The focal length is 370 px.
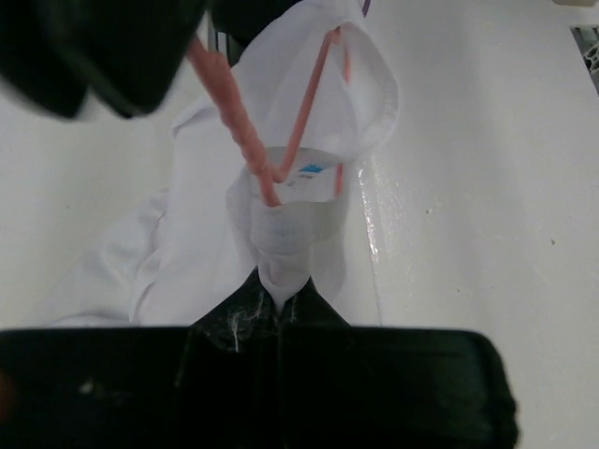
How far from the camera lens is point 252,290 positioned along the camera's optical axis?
10.8cm

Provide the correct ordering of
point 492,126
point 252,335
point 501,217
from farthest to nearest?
point 492,126, point 501,217, point 252,335

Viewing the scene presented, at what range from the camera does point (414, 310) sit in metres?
0.371

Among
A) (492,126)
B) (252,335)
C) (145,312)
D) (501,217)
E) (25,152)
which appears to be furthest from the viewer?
(492,126)

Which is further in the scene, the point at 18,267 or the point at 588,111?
the point at 588,111

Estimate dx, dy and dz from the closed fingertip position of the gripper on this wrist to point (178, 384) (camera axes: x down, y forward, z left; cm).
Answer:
(0.0, -11.1, 0.7)

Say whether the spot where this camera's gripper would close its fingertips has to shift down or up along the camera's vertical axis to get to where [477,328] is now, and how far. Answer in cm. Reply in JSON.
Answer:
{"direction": "down", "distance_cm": 8.7}

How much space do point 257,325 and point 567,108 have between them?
57.5 cm

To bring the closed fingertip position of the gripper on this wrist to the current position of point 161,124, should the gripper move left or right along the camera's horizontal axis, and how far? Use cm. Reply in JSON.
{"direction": "left", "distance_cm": 14.4}

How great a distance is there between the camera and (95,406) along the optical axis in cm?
3.0

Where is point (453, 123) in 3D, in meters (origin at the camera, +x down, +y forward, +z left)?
(-0.130, 0.452, -0.190)

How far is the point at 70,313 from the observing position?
0.325 metres

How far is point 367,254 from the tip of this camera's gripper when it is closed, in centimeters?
24.5

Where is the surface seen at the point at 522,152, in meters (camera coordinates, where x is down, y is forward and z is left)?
(-0.093, 0.452, -0.277)

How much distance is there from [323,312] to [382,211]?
12.74 inches

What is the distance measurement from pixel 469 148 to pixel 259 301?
42.4 cm

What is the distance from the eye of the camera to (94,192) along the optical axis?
14.31 inches

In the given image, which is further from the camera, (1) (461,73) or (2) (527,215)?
(1) (461,73)

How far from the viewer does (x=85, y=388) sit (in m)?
0.031

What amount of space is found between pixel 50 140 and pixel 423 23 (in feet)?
1.577

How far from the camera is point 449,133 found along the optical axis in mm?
446

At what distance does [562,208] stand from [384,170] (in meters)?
0.224

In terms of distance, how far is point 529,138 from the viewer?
46.0 cm

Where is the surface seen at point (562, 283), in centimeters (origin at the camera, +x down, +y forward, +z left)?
(6.2, 40.4, -29.1)

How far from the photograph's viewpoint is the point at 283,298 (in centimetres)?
10.2

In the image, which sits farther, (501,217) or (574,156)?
(574,156)

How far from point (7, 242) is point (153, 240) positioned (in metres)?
0.132
